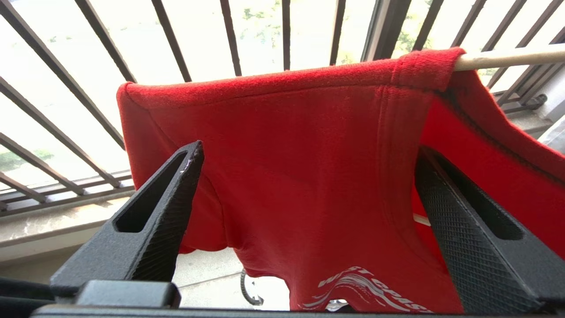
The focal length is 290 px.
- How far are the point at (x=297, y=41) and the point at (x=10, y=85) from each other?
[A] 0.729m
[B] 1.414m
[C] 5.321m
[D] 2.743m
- A
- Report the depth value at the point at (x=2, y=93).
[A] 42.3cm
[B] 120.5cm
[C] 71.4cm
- C
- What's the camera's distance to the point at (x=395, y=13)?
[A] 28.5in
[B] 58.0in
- A
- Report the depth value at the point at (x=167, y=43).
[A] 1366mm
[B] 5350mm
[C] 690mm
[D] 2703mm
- C
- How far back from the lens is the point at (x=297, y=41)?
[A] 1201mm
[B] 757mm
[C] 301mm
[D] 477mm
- B
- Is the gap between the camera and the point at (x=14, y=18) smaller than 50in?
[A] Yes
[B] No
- A
